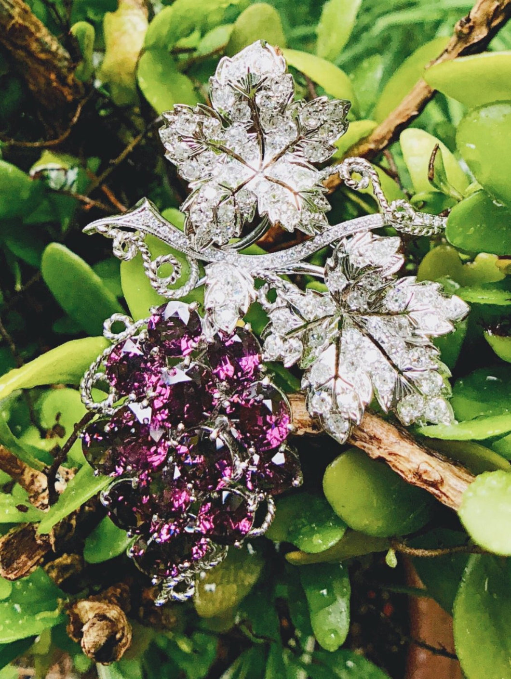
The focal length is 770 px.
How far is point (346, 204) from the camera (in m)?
0.122
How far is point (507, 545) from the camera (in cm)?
7.7
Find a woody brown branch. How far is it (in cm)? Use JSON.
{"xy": [396, 453], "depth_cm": 9.2}
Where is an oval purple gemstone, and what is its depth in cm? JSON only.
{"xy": [126, 442], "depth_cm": 9.8}
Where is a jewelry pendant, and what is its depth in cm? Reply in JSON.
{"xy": [212, 363], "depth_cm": 9.9}
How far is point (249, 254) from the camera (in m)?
0.105
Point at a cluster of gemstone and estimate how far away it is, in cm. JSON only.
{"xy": [188, 442], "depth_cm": 9.9}
